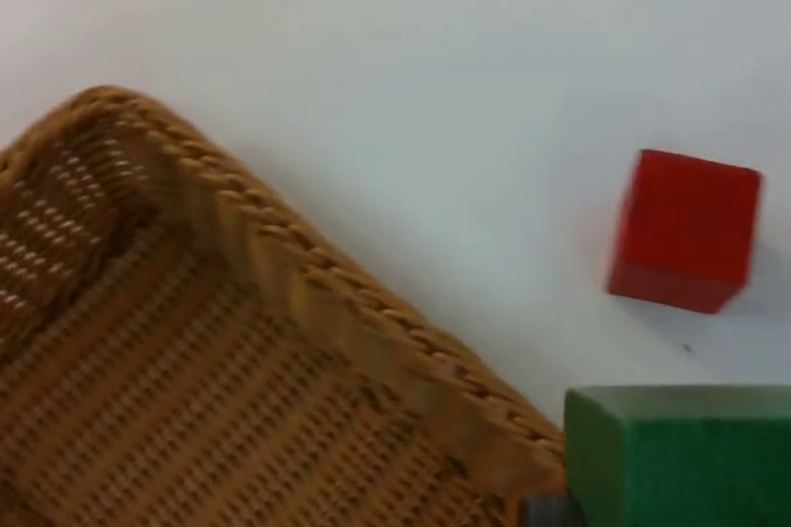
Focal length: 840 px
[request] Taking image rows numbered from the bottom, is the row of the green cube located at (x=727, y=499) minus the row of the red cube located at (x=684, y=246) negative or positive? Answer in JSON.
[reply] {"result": "negative"}
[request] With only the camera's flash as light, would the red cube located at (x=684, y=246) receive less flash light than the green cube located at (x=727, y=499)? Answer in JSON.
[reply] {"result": "yes"}
